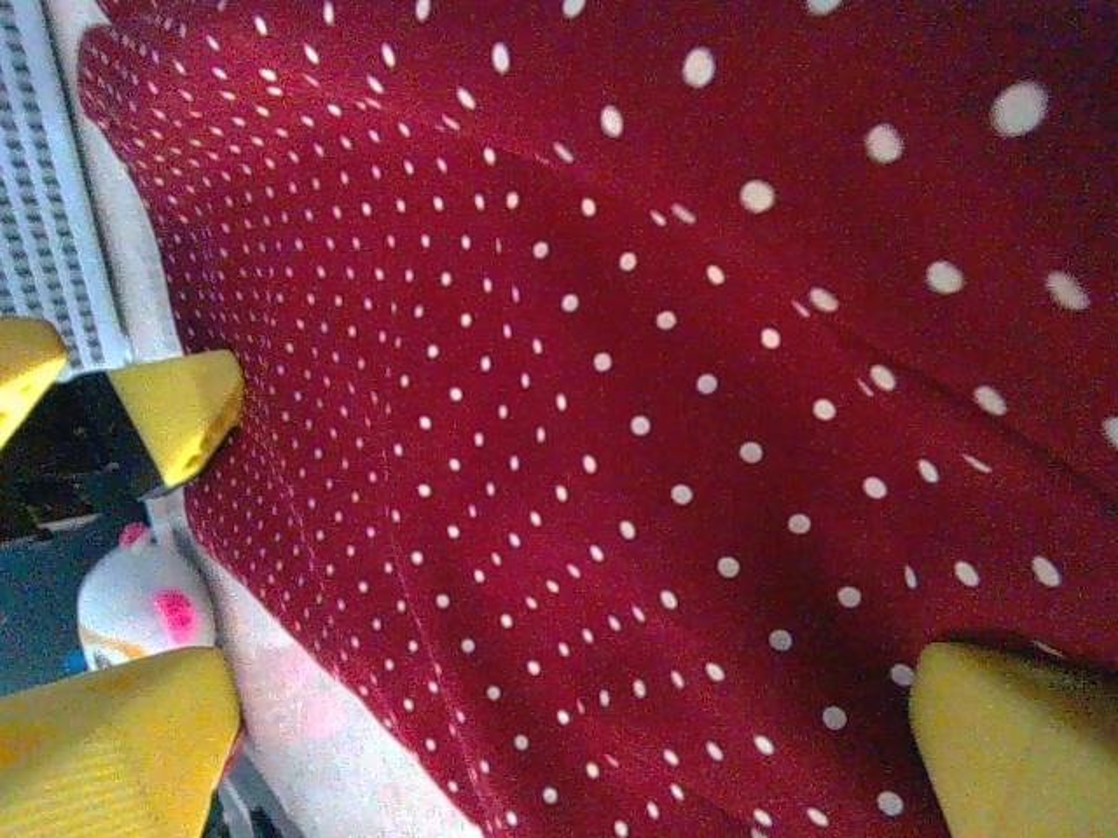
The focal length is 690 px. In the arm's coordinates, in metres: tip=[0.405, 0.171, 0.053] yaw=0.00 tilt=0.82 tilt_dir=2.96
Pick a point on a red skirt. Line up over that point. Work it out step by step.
Red skirt: pixel (664, 348)
Going straight down, the gripper lands at: (715, 587)
Offset right in the image ≈ -0.018 m
Offset up in the image ≈ 0.037 m
Image right, in the arm's axes = (cos(yaw), sin(yaw)) = (cos(0.00), sin(0.00)) = (1.000, 0.000)
Image up, in the arm's axes = (-sin(yaw), cos(yaw)) = (0.000, 1.000)
Move = offset right × image right + offset up × image up = -0.018 × (1.000, 0.000) + 0.037 × (0.000, 1.000) = (-0.018, 0.037) m
Goal = tip + move = (0.405, 0.171) + (-0.018, 0.037) = (0.387, 0.208) m
Length of the move = √((-0.018)² + 0.037²) = 0.041 m
Lined up to begin with (within 0.02 m)? 0.041 ≥ 0.02, so no
